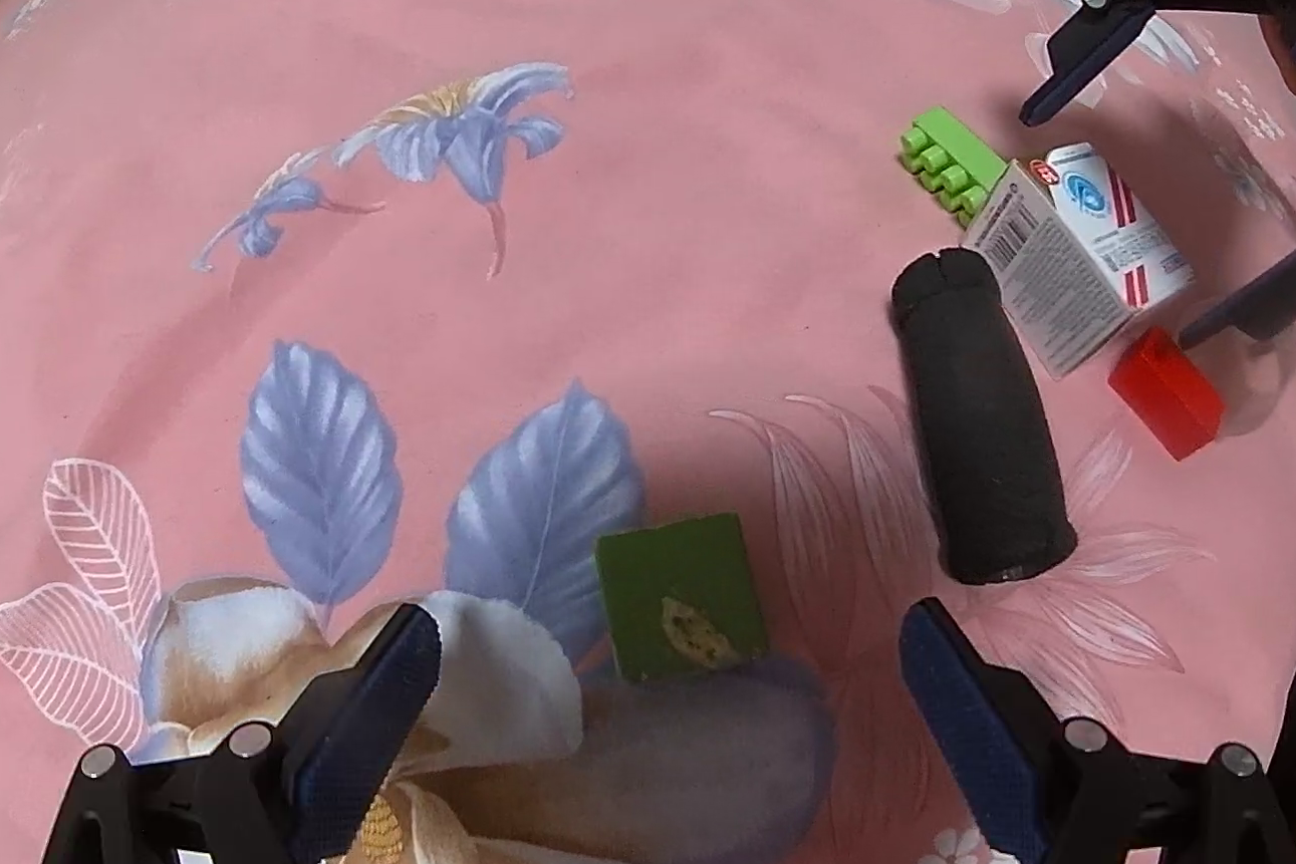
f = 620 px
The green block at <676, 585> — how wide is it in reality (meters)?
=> Looks like 0.028 m.
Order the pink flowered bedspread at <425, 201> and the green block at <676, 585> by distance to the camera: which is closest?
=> The green block, I think.
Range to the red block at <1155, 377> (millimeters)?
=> Close to 148 mm.
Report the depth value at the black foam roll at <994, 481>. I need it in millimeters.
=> Somewhere near 126 mm.
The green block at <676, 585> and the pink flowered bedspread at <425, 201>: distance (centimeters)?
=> Estimated: 13.4 cm.
